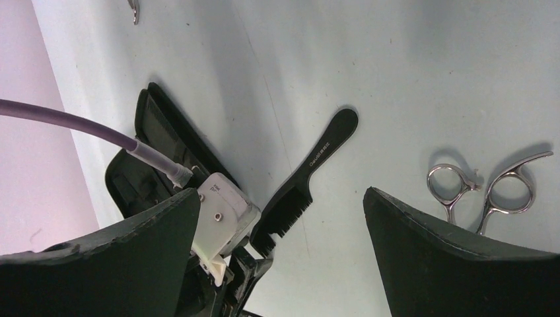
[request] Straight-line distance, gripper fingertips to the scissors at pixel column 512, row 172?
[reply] 13.9cm
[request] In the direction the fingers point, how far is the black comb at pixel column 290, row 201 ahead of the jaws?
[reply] 6.9cm
